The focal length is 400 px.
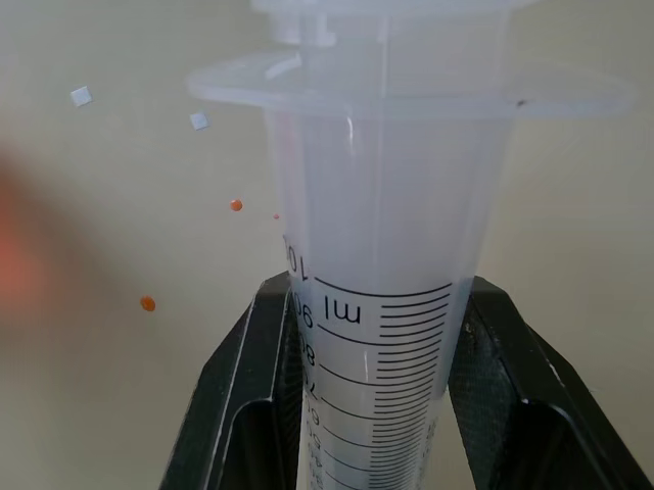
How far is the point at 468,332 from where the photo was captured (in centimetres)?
7.1

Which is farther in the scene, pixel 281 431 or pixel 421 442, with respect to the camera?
pixel 421 442

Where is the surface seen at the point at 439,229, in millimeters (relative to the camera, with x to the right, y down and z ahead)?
(18, -3, 60)

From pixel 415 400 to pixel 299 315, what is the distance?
2.7 centimetres

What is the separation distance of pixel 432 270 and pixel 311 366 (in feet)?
0.10

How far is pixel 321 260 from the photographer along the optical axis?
0.211ft

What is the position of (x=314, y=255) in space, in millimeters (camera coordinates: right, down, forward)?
(-1, 2, 65)

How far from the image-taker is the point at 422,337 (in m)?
0.07

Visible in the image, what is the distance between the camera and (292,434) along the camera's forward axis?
6.7 cm

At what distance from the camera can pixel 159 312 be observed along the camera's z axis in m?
0.14

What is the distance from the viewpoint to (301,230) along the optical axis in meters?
0.07

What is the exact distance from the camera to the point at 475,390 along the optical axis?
0.07 metres

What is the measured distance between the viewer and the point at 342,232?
0.197 ft

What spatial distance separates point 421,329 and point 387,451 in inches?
1.24

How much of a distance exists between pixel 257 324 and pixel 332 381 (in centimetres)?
1.9

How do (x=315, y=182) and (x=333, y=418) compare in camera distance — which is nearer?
(x=315, y=182)

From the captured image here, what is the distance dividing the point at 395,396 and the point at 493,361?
0.063ft

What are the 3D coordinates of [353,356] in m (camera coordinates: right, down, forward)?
(0.005, 0.019, 0.069)

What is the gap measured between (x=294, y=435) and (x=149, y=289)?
87 mm

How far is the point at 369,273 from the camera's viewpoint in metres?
0.06

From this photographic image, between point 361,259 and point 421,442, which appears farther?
point 421,442
